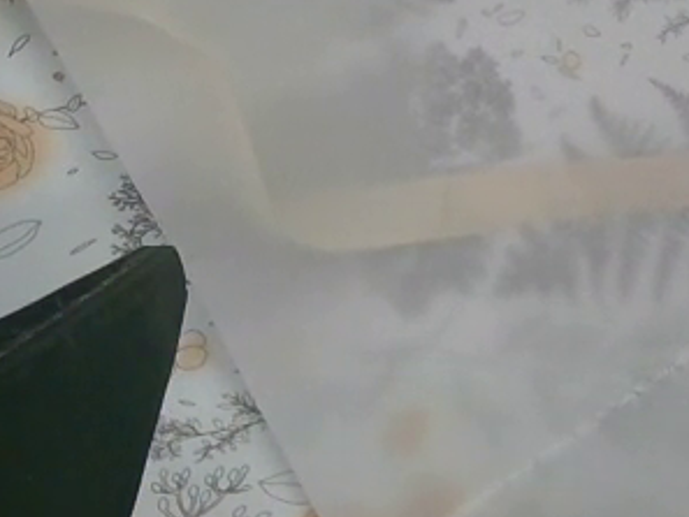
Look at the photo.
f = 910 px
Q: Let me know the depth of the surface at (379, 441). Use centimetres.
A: 37 centimetres.
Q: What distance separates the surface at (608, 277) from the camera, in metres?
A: 0.38 metres.
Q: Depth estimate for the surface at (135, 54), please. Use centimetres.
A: 30 centimetres.
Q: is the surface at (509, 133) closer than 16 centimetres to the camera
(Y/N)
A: N.
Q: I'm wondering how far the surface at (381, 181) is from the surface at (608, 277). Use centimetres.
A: 11 centimetres.
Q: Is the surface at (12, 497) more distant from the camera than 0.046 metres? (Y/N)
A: Y.
